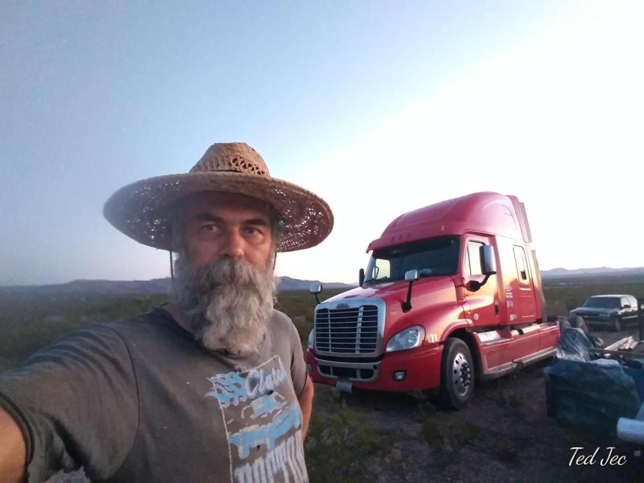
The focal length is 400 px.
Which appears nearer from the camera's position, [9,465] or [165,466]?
[9,465]

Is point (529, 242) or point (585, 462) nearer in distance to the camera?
point (585, 462)

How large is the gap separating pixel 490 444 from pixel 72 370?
4509 mm

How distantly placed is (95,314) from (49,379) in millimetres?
20248

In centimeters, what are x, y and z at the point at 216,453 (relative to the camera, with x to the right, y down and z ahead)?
(-35, 70, 130)

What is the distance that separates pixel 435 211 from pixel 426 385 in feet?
9.73

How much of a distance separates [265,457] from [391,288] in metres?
4.51

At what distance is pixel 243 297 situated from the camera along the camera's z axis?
168 cm

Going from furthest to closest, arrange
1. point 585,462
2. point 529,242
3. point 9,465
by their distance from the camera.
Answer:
point 529,242 → point 585,462 → point 9,465

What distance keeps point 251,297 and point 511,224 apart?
23.4ft

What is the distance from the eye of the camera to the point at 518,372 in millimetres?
7648

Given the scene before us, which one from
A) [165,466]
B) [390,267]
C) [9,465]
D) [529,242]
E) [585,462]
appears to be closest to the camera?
[9,465]

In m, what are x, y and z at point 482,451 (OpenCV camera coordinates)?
(1.70, 2.23, 4.19)

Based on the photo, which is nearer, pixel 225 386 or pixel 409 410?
pixel 225 386

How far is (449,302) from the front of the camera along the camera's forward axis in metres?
5.73

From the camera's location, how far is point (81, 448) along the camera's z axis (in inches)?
41.6

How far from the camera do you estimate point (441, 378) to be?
5.27 m

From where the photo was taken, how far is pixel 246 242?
1.79 meters

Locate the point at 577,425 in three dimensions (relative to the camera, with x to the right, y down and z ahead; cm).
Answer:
(257, 185, 397)

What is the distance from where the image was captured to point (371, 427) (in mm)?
4762

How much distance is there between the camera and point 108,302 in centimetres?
2764

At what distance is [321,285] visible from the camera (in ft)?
22.3

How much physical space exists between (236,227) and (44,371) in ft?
2.92
